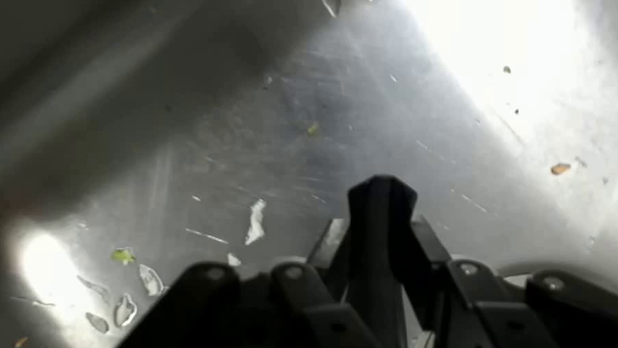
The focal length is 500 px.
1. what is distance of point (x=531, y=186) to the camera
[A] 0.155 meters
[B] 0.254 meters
[B]
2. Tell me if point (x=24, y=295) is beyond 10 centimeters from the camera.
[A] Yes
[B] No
[A]
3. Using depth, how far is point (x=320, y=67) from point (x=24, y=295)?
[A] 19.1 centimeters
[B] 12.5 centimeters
[A]
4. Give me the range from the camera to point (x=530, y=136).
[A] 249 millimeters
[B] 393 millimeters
[A]
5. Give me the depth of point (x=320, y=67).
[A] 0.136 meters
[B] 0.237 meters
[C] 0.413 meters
[B]
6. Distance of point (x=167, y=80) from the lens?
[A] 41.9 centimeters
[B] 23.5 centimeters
[B]
